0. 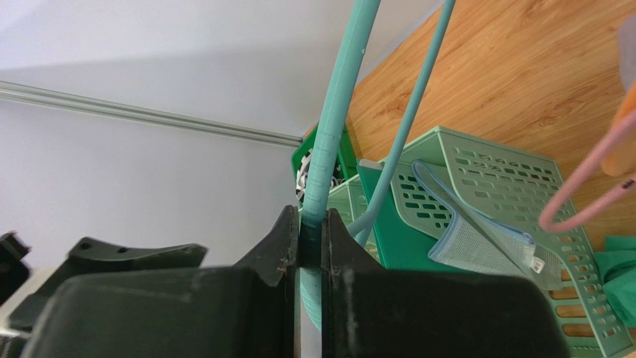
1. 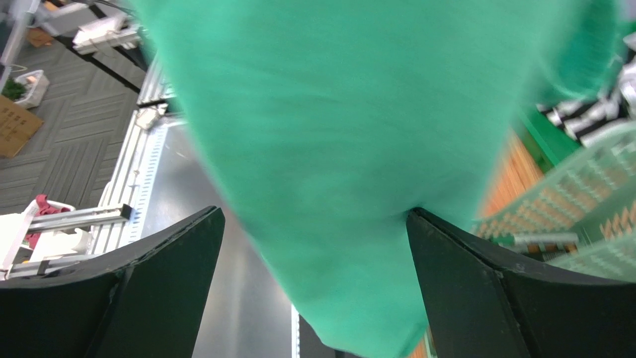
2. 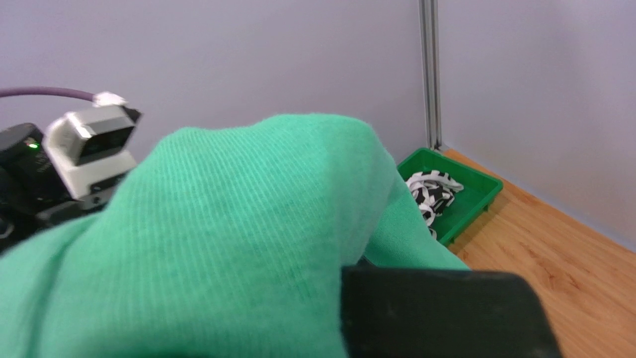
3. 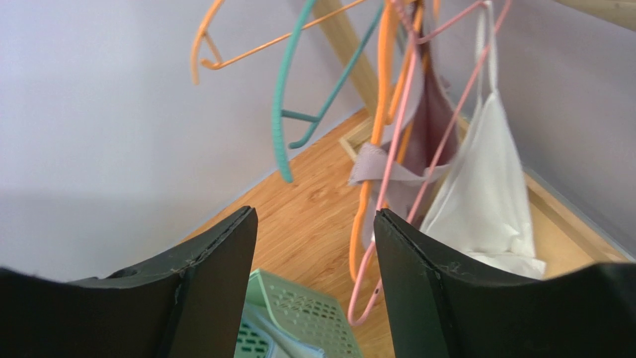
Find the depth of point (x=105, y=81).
60.3 cm.

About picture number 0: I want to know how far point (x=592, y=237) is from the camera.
43.2 cm.

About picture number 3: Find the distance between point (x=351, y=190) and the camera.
76.9 cm.

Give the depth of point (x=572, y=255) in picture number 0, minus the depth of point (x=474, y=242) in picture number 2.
-33.8 cm.

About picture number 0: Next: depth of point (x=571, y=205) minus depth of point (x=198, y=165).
-52.7 cm.

